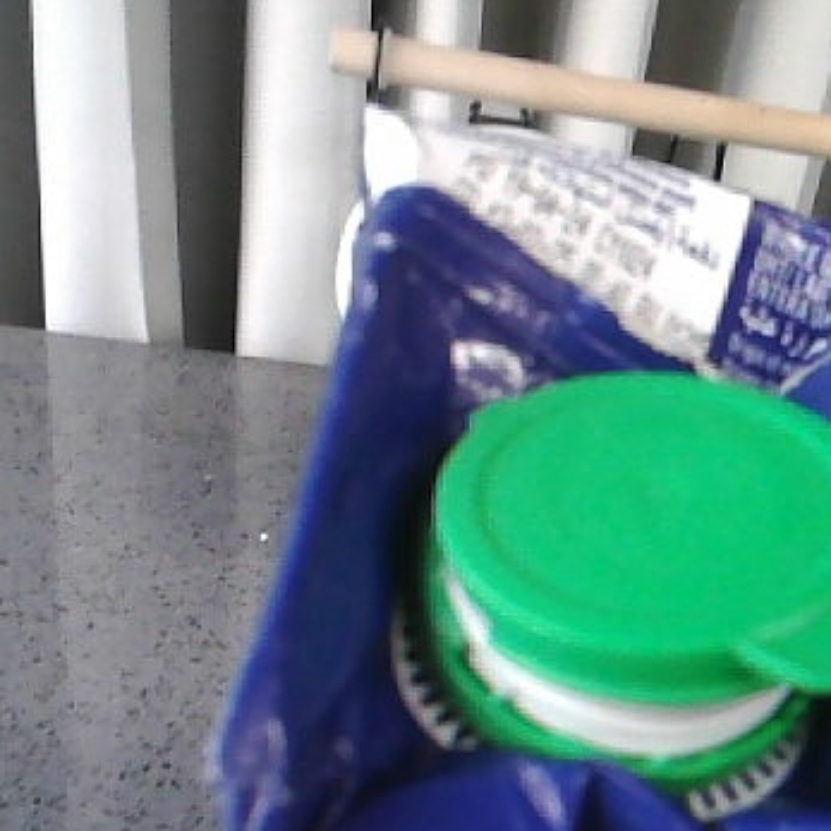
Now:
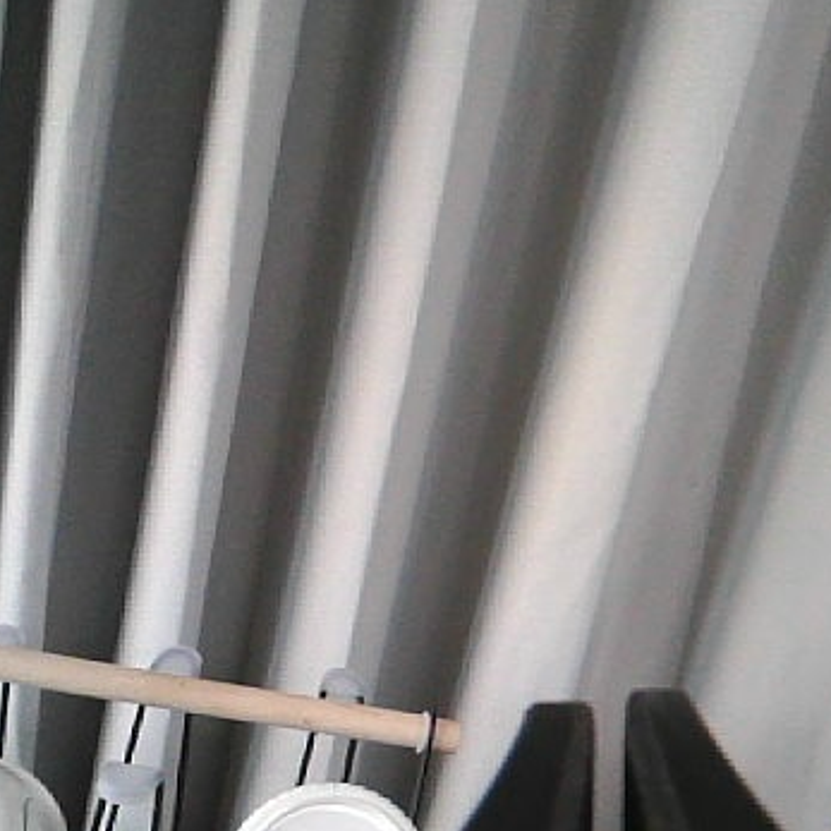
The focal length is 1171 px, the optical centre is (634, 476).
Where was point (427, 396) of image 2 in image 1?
out of view
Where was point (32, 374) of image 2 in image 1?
out of view
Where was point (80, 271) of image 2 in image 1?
out of view
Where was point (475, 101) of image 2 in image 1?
out of view
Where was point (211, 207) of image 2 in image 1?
out of view
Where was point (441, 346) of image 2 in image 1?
out of view
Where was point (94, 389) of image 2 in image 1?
out of view
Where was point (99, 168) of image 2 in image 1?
out of view
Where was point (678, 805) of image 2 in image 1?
on the gripper
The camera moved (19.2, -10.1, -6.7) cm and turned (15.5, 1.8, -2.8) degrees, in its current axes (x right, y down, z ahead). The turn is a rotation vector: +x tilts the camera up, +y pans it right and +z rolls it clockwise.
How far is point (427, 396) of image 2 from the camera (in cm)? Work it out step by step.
In image 1: out of view, so can't triangulate
Depth by eye ≈ 57.5 cm
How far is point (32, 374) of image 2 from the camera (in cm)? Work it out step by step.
In image 1: out of view, so can't triangulate
Depth by eye ≈ 51.6 cm
